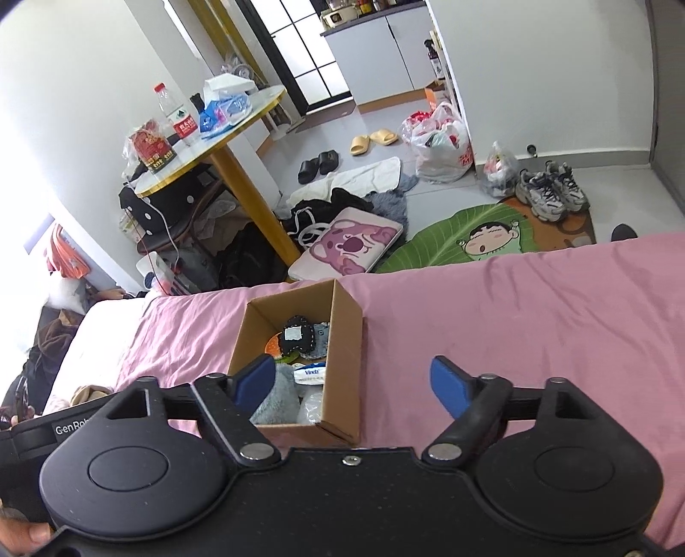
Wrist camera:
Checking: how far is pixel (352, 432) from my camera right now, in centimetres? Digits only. 31.1
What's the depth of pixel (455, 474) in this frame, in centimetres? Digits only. 5.0
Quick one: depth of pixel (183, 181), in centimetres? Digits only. 117.1
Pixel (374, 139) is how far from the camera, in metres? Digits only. 1.771
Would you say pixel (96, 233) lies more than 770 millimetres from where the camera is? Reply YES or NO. YES
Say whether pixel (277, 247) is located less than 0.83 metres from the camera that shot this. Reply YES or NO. NO
